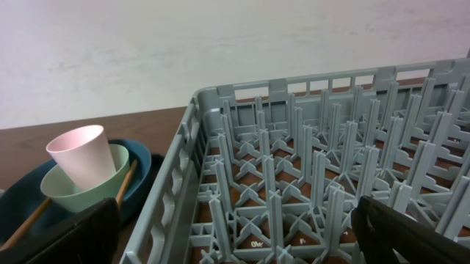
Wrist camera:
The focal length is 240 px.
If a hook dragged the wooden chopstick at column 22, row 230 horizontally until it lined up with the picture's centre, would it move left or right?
Right.
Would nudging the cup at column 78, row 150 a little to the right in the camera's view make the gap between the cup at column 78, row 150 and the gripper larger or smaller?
Smaller.
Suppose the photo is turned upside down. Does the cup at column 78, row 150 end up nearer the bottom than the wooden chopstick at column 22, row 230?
Yes.
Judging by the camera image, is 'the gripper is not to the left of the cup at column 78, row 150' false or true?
True.
